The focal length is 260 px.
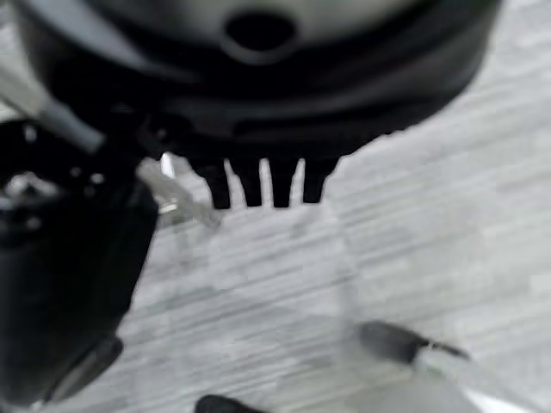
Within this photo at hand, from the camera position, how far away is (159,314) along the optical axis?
2.153 feet

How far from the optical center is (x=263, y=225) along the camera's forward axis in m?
0.632

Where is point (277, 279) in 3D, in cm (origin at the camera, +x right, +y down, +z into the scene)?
(0.8, 14.7, 60.0)

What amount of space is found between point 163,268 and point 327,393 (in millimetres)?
482

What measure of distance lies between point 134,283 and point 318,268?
20.96 inches

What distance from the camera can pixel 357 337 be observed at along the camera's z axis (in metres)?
0.542

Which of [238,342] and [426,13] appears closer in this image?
[426,13]

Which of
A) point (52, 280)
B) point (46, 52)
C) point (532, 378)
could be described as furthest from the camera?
point (532, 378)

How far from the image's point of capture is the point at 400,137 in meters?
0.600

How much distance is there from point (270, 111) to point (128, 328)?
2.578 feet

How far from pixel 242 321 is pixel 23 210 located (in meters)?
0.586

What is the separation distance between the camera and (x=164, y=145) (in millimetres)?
68

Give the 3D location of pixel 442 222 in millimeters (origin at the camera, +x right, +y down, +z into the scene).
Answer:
(354, 14, 549)

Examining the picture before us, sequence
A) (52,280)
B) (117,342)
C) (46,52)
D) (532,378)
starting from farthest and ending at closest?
1. (532,378)
2. (117,342)
3. (52,280)
4. (46,52)

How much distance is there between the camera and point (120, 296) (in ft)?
0.264

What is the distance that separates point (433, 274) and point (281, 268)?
31.8 cm

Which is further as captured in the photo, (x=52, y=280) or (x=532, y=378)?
(x=532, y=378)

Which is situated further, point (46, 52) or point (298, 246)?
point (298, 246)

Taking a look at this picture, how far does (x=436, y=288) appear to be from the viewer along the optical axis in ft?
1.742

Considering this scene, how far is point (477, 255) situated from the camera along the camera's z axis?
527 millimetres

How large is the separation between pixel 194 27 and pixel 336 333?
0.598 metres

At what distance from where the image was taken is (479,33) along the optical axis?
2.62 inches

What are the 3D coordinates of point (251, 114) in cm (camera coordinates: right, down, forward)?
(-0.5, -2.4, 6.1)
